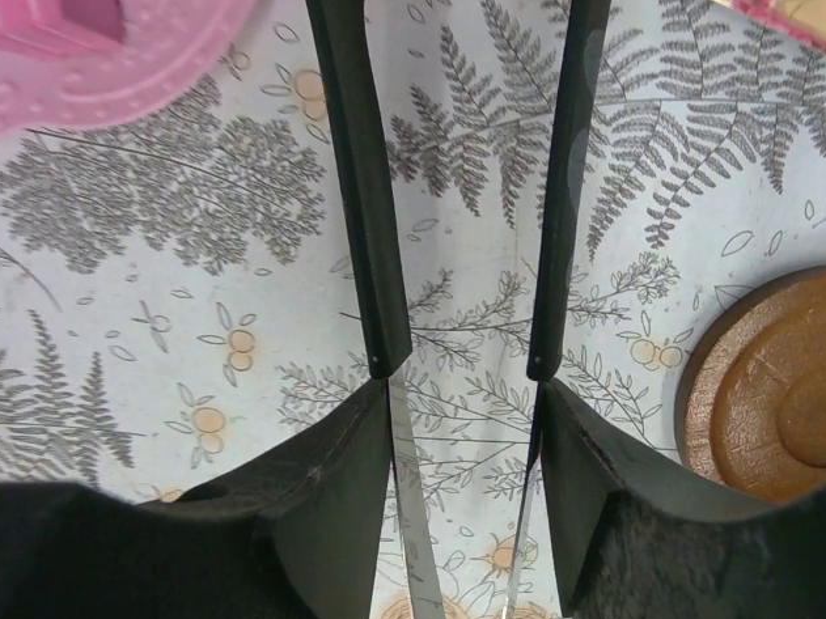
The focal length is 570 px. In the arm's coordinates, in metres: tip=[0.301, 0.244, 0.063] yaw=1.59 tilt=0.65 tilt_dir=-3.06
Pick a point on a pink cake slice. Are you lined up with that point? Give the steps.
Pink cake slice: pixel (41, 28)
Spot straight below the gripper: (475, 330)
Error right in the image ≈ -0.122 m
Error up in the image ≈ 0.097 m
Image right, in the arm's axes = (cos(yaw), sin(yaw)) = (cos(1.59), sin(1.59)) = (-0.019, 1.000)
Image up, in the arm's axes = (-sin(yaw), cos(yaw)) = (-1.000, -0.019)
Move = error right * image right + error up * image up = -0.122 * (-0.019, 1.000) + 0.097 * (-1.000, -0.019) = (-0.095, -0.124) m
Goal = tip + move = (0.301, 0.244) + (-0.095, -0.124) = (0.206, 0.120) m
Distance to move = sqrt((-0.095)^2 + (-0.124)^2) = 0.156 m
Lined up (within 0.02 m)? 0.156 >= 0.02, so no
